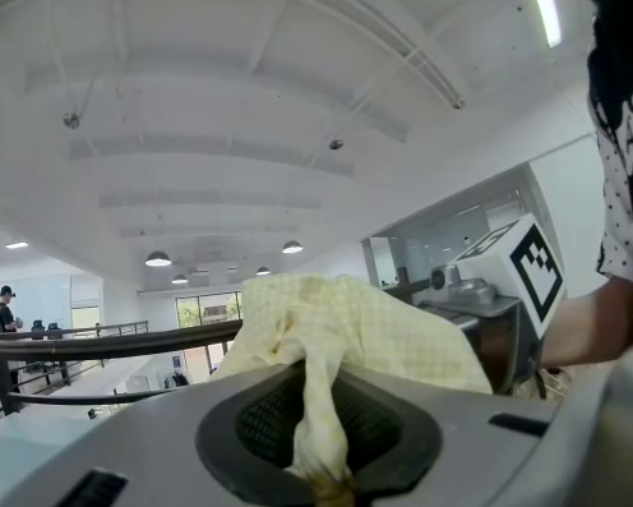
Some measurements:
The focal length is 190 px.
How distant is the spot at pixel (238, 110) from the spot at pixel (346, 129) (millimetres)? Around 1949 millimetres
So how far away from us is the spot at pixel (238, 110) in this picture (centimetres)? Around 255.1 centimetres
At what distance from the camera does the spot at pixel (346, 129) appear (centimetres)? Around 334.8 centimetres
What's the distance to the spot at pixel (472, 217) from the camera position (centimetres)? Around 414.1 centimetres
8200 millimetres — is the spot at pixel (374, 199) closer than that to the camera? Yes
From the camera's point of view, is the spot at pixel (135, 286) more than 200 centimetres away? Yes
